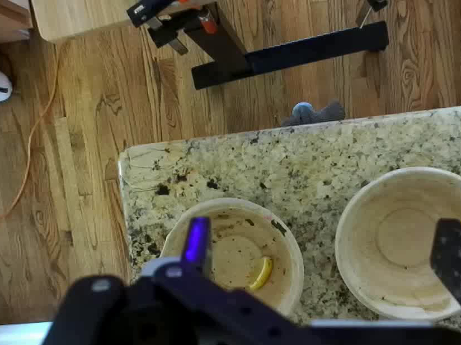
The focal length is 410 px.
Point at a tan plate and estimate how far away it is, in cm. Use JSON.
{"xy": [395, 210], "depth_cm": 59.5}
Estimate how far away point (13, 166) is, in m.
1.983
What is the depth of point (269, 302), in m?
0.611
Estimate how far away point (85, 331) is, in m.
0.091
